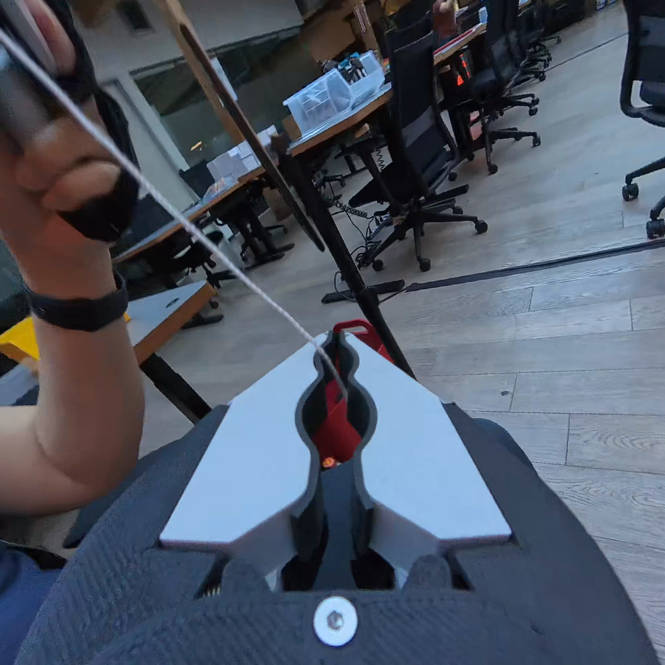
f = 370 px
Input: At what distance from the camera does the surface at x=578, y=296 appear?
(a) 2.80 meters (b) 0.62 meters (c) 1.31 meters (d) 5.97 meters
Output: c
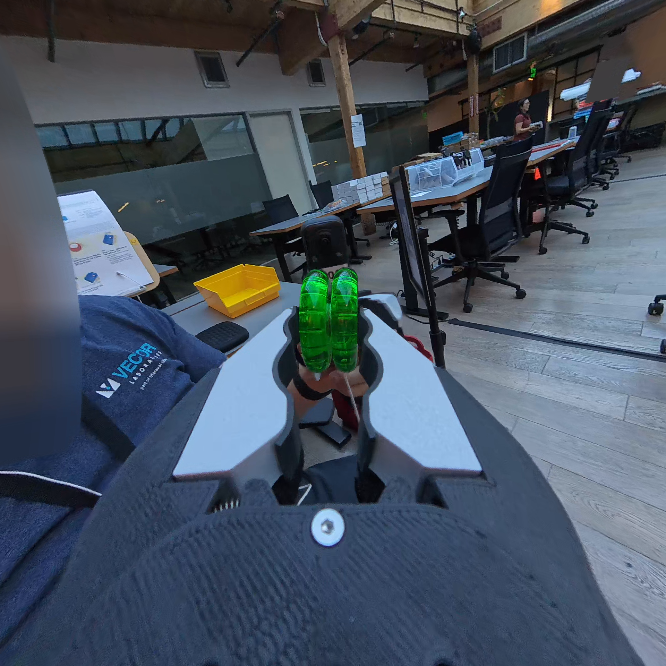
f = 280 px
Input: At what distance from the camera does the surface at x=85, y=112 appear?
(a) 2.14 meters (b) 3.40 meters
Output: b
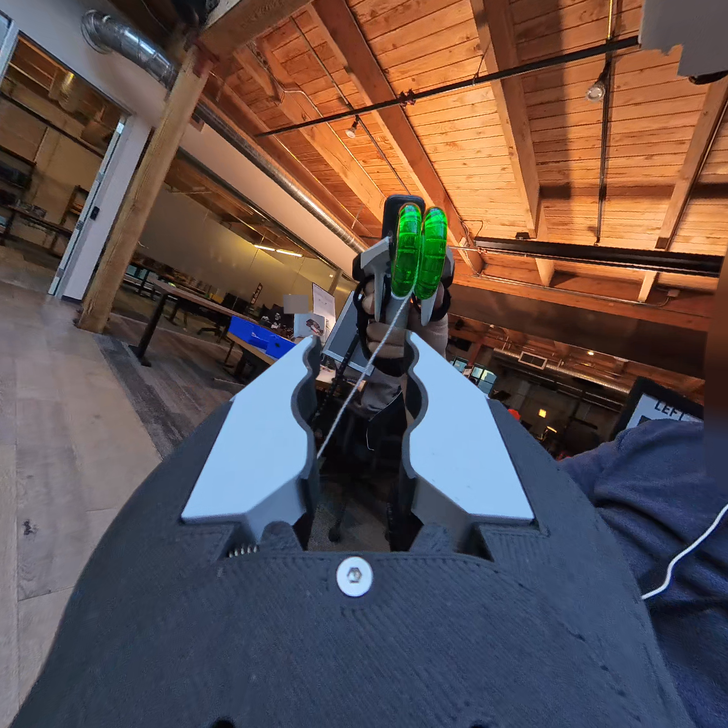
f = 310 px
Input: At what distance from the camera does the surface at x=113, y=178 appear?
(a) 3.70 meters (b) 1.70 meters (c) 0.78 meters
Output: a
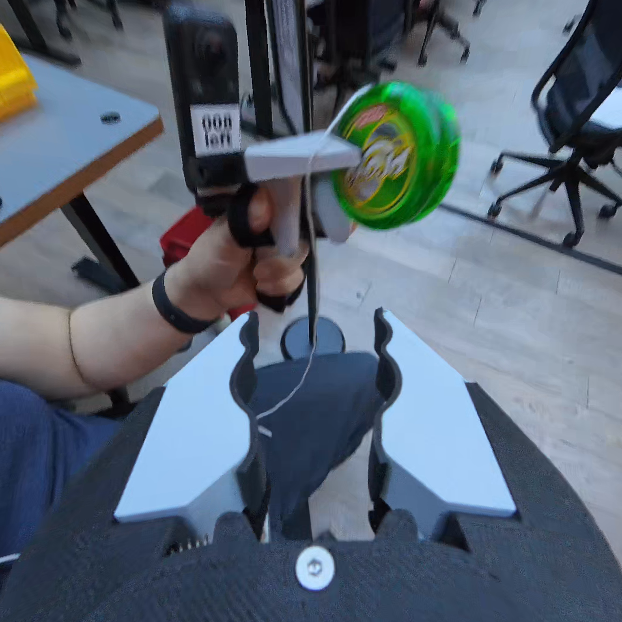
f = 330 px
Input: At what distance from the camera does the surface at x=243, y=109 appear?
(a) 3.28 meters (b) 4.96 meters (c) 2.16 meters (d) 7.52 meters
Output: c
